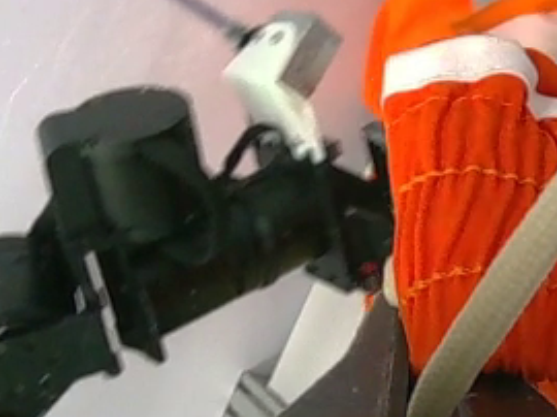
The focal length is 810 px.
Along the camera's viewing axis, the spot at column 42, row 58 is 73.2 centimeters out.
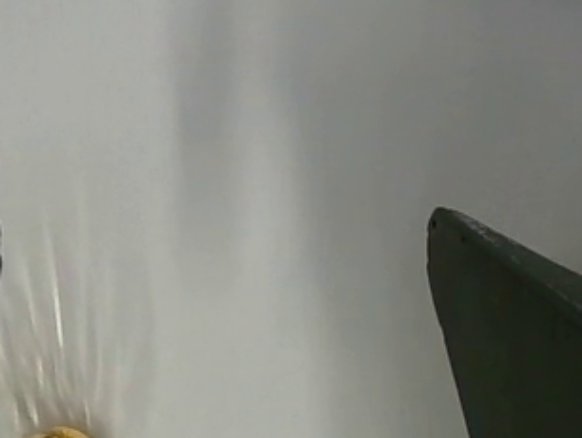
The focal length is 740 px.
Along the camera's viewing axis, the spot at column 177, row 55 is 24.0 centimeters out.
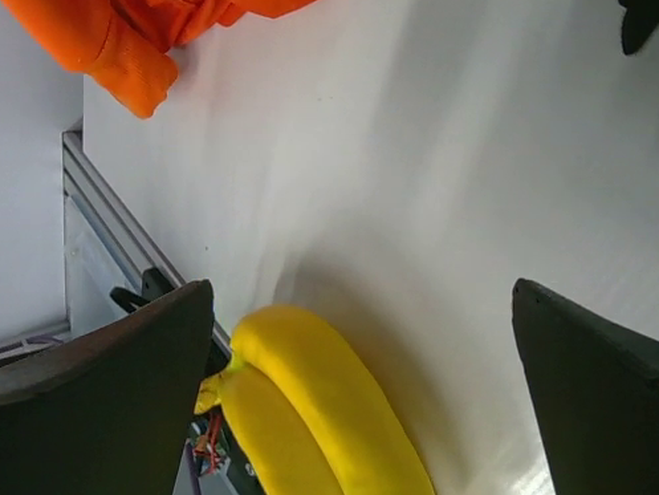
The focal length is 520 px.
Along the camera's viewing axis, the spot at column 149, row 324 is 11.1 centimeters out.
